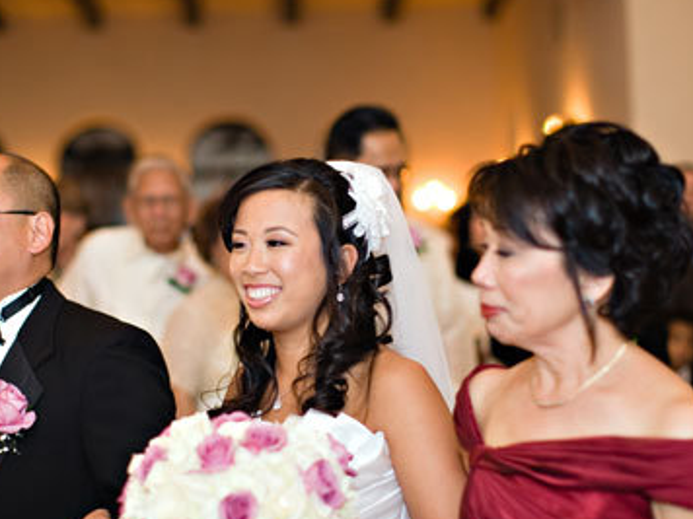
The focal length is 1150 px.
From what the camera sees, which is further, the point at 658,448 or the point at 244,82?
the point at 244,82

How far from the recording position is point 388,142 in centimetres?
399

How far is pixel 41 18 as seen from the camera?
52.1 feet

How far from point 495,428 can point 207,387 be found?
219cm

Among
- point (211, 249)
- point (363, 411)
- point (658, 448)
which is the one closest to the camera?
point (658, 448)

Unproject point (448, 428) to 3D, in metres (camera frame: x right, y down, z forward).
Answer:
(0.21, 0.35, 2.36)

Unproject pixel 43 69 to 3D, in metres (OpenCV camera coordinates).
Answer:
(-4.24, -2.67, 15.90)

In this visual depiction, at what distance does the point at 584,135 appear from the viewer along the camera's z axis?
2.03 meters

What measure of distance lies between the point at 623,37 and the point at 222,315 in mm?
4931

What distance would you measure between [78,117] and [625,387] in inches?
579

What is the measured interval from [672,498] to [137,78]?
48.8ft

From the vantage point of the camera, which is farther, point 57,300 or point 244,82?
point 244,82

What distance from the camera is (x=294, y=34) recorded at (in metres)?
16.1

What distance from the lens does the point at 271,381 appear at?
8.67ft

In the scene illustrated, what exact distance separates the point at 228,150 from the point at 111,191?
1749 millimetres

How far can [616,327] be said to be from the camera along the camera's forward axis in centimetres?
203

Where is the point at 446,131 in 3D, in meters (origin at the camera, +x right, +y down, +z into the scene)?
(1.38, -1.78, 16.05)

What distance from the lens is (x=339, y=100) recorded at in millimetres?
15974

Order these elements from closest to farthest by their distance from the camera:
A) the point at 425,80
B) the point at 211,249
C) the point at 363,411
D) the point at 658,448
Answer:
the point at 658,448, the point at 363,411, the point at 211,249, the point at 425,80

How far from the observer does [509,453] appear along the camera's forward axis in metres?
2.03

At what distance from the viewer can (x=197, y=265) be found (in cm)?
548

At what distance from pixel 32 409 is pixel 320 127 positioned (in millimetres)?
13632

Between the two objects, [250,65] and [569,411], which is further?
[250,65]
